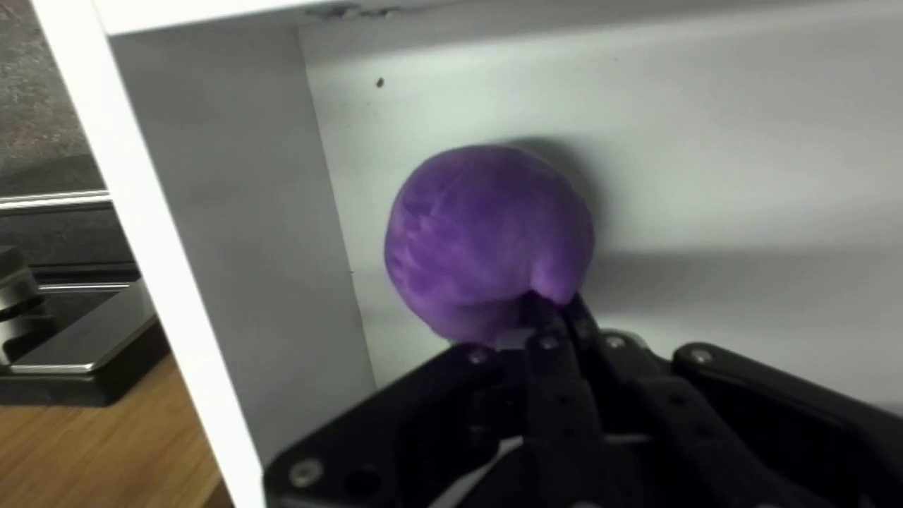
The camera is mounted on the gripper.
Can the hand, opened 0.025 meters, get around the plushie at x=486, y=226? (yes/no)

No

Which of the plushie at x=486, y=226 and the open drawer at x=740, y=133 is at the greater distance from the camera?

open drawer

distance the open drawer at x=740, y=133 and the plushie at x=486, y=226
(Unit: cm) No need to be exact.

10

